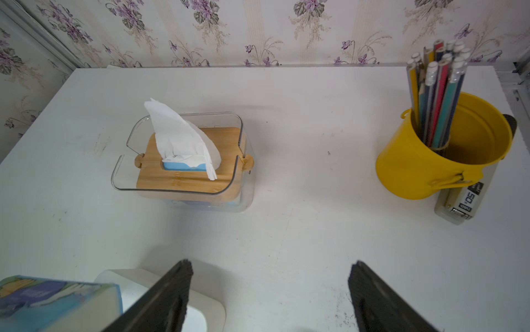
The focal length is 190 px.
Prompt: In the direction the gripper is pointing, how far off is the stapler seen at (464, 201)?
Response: 14.2cm from the fingertips.

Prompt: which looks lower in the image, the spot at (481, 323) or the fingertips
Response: In the image, the spot at (481, 323) appears lower than the fingertips.

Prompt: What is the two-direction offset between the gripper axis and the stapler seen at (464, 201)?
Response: Move the gripper 26.4cm right and 6.4cm down.

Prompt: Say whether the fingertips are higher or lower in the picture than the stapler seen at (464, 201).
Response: In the picture, the fingertips appear lower than the stapler seen at (464, 201).

